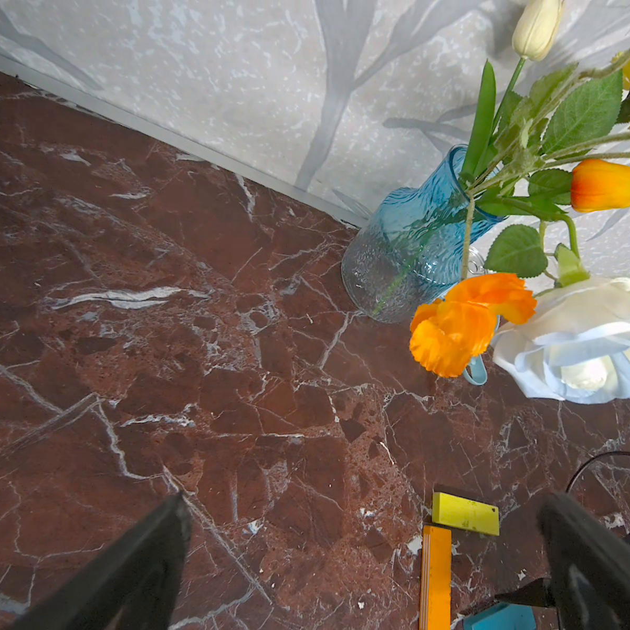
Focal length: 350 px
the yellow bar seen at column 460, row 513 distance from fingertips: 36.2 cm.
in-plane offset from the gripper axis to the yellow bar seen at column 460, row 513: 10.8 cm to the right and 28.2 cm down.
